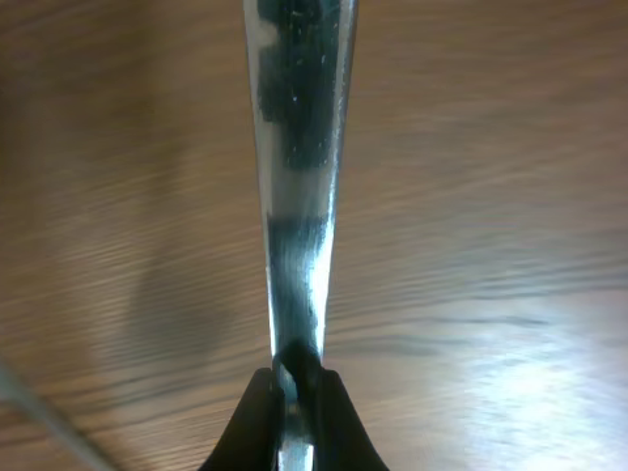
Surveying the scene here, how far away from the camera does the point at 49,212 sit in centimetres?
16.8

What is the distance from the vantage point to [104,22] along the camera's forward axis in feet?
0.502

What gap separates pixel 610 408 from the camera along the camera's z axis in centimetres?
19.3

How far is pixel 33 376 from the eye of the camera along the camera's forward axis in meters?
0.183

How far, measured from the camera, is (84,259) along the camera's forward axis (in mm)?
173

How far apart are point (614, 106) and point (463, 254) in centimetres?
7.8

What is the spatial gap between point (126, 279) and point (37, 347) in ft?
0.175

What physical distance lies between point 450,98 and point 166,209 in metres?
0.119

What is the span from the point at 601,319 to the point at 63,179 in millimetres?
230

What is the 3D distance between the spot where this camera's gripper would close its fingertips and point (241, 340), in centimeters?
9.2

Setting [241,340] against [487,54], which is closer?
[487,54]

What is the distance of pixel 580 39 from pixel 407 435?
175mm

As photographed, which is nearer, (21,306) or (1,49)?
(1,49)

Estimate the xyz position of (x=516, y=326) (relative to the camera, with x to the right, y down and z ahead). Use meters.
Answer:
(0.085, 0.039, 0.184)

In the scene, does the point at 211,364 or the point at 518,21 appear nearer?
the point at 518,21

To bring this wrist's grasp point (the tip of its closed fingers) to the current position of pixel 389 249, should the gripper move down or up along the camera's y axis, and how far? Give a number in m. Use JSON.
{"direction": "up", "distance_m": 0.029}

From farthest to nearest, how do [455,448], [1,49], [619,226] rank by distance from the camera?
[455,448] > [619,226] > [1,49]

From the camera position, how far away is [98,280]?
6.87 inches

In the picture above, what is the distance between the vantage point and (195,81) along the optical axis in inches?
6.25

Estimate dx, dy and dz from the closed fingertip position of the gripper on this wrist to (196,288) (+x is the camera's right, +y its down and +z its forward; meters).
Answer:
(-0.044, -0.012, 0.082)

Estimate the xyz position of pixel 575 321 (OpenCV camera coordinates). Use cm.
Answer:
(11.0, 3.6, 18.4)

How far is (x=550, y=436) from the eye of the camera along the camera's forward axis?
0.196 m

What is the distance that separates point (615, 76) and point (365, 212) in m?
0.105

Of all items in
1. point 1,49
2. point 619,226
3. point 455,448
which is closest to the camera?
point 1,49

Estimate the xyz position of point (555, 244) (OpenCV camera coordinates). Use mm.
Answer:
(98, 3, 176)

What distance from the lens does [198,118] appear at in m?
0.162

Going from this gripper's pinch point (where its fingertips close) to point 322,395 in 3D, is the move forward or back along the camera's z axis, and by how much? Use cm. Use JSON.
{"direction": "back", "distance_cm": 1.7}
